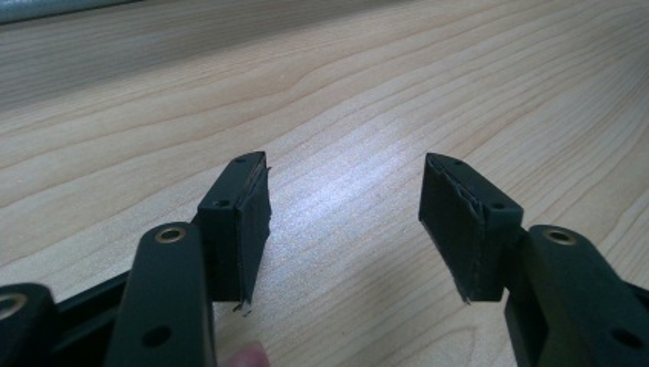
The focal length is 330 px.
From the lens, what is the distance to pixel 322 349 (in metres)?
0.104

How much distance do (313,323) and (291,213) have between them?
0.039 meters

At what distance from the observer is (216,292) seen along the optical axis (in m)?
0.078

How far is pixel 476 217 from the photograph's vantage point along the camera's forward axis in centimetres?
7.5

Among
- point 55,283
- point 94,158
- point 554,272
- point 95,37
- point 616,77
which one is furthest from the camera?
point 616,77

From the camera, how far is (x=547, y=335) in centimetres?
6.2

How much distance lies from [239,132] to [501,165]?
4.82 inches

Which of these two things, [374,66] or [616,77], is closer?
[374,66]

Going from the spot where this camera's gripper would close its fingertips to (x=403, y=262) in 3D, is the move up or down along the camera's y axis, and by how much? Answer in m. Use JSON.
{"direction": "down", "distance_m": 0.034}

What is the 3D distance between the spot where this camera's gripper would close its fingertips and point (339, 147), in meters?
0.037

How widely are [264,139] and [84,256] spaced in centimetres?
7.2

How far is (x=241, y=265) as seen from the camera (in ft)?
0.249

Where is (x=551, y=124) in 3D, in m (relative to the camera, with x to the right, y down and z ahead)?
(0.126, -0.033, 0.182)

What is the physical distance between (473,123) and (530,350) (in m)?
0.129

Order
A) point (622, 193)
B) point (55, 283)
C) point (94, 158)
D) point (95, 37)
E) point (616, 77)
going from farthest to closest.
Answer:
1. point (616, 77)
2. point (622, 193)
3. point (95, 37)
4. point (94, 158)
5. point (55, 283)

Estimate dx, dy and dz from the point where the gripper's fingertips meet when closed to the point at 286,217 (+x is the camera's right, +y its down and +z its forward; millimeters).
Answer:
(-19, 17, 15)

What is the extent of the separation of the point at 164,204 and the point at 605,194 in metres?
0.203

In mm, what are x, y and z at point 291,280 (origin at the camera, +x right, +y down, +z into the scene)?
(-11, 33, 112)

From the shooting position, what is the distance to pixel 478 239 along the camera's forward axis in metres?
0.075

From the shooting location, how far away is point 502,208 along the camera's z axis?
0.073 meters

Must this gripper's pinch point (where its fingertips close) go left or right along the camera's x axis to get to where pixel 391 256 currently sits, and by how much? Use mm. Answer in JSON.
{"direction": "right", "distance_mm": 20}

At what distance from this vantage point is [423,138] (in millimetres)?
156

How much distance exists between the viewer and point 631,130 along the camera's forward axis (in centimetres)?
19.5

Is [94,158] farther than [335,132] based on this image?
No

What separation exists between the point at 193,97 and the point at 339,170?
68 mm

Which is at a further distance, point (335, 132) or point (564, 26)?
point (564, 26)

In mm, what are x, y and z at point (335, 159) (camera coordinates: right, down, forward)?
(5, -10, 139)
